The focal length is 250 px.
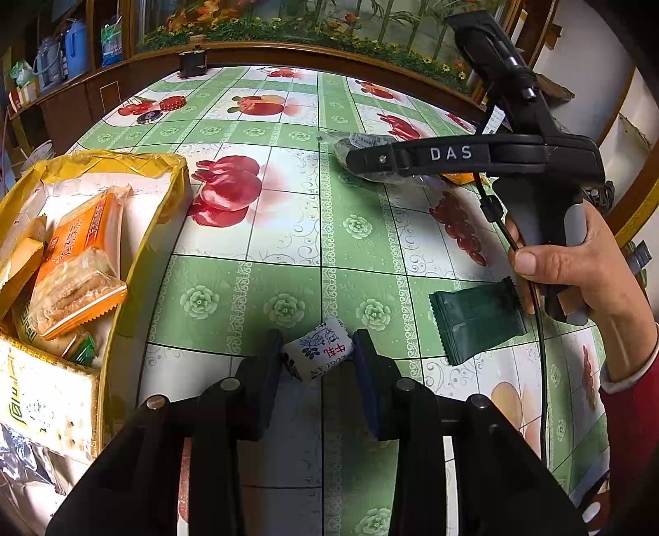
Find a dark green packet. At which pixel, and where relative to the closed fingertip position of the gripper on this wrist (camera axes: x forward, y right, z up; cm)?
(477, 322), offset (2.2, 11.4, -0.2)

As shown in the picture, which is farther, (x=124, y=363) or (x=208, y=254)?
(x=208, y=254)

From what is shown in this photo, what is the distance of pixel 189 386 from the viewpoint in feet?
0.35

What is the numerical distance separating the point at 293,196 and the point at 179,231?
3.49 inches

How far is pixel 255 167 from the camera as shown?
0.659 ft

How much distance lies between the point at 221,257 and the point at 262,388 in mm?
95

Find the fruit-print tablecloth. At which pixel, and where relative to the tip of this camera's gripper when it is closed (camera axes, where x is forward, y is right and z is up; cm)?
(287,230), offset (3.9, -2.0, 6.2)

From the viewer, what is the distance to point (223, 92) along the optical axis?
0.977 feet

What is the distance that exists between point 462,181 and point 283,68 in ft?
1.38

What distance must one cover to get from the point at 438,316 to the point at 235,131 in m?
0.26

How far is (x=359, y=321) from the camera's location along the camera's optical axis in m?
0.14

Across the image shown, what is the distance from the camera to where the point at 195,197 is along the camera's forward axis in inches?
6.70

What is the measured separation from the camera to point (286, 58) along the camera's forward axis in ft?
2.68

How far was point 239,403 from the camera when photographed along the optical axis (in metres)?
0.07

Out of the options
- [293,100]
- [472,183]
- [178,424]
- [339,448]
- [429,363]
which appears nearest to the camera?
[178,424]

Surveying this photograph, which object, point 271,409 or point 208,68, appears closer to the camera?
point 271,409

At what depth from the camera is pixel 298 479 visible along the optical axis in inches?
3.56

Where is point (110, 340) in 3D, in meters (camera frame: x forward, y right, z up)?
(0.071, -0.080, -0.027)

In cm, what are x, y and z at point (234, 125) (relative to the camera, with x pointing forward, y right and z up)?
(23.9, -9.2, 16.1)
